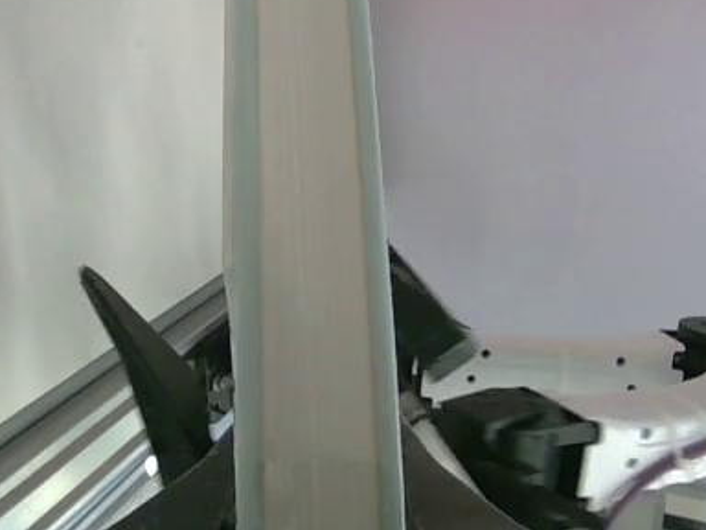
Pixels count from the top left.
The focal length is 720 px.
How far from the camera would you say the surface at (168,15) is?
Around 45.3 cm.
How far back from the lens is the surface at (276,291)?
About 8.6 cm from the camera.
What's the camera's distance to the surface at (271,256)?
8.8 cm, roughly.
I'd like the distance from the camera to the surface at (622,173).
77.5 cm.
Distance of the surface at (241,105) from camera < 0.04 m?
No
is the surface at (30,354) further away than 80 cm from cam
No
